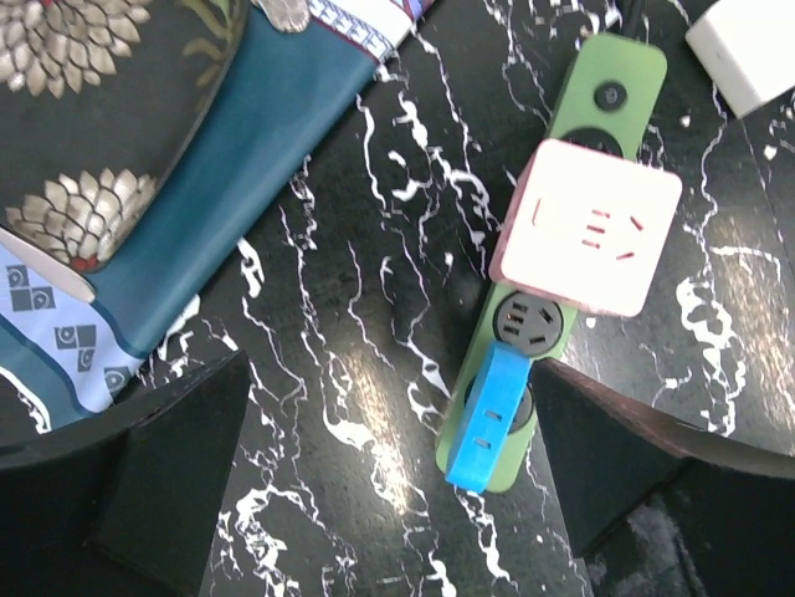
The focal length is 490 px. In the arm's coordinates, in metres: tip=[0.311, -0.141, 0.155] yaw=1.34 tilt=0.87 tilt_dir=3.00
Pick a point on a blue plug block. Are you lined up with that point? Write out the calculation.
Blue plug block: at (501, 382)
Spot straight below the gripper: (419, 336)
Gap right in the image ≈ 0.039 m
Gap up in the image ≈ -0.013 m
Image right, in the arm's axes = (cos(yaw), sin(yaw)) = (cos(1.34), sin(1.34)) = (0.229, 0.973)
Image up, in the arm's axes = (-sin(yaw), cos(yaw)) = (-0.973, 0.229)
Move = gap right × image right + gap up × image up = 0.039 × (0.229, 0.973) + (-0.013) × (-0.973, 0.229) = (0.022, 0.035) m
Goal = tip + move = (0.311, -0.141) + (0.022, 0.035) = (0.333, -0.106) m
Distance to move = √(0.022² + 0.035²) = 0.041 m
Lined up (within 0.02 m)? 0.041 ≥ 0.02, so no
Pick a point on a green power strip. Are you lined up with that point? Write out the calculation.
Green power strip: at (616, 75)
Spot straight below the gripper: (419, 336)
Gap right in the image ≈ 0.102 m
Gap up in the image ≈ 0.139 m
Image right, in the arm's axes = (cos(yaw), sin(yaw)) = (cos(1.34), sin(1.34)) = (0.229, 0.973)
Image up, in the arm's axes = (-sin(yaw), cos(yaw)) = (-0.973, 0.229)
Move = gap right × image right + gap up × image up = 0.102 × (0.229, 0.973) + 0.139 × (-0.973, 0.229) = (-0.112, 0.131) m
Goal = tip + move = (0.311, -0.141) + (-0.112, 0.131) = (0.199, -0.010) m
Distance to move = √((-0.112)² + 0.131²) = 0.172 m
Lined up (within 0.02 m)? 0.172 ≥ 0.02, so no
